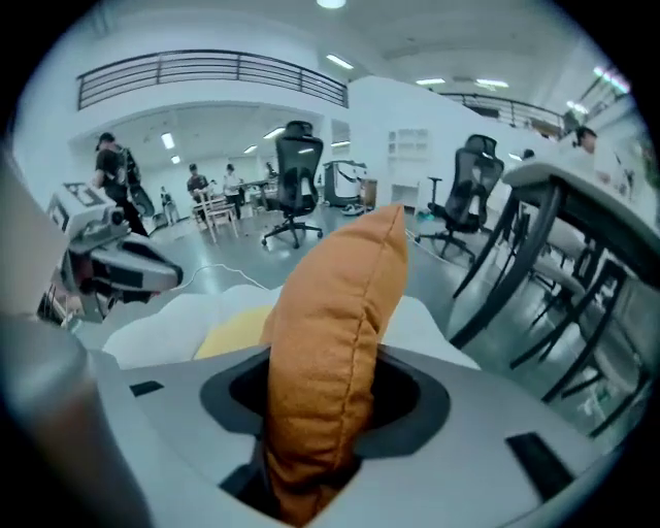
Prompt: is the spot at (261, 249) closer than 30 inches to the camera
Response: No.

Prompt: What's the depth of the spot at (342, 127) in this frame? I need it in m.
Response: 3.89 metres.

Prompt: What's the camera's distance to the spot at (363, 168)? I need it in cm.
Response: 357 centimetres.

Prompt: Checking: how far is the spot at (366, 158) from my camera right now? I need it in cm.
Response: 357 centimetres.

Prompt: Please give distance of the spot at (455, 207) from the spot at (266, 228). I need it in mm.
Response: 2310 millimetres.

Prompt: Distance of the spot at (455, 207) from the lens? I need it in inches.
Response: 44 inches.

